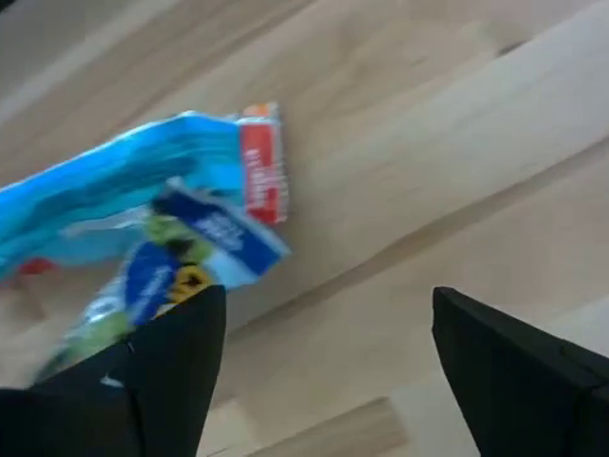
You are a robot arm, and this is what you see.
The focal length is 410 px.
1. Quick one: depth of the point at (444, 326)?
Around 3.8 in
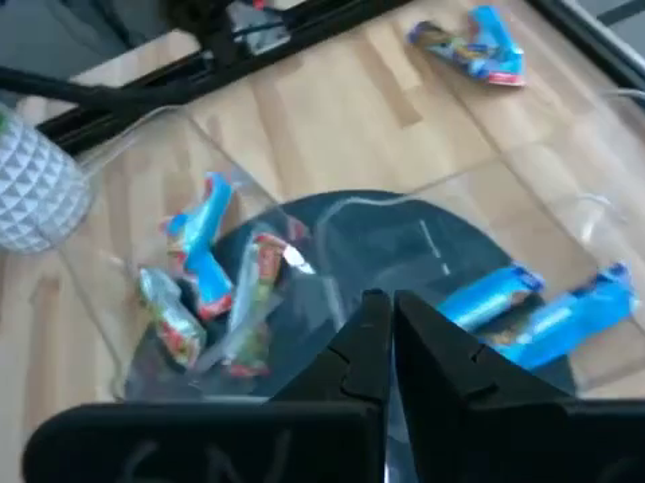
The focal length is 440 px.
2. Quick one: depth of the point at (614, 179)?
Around 14.4 in
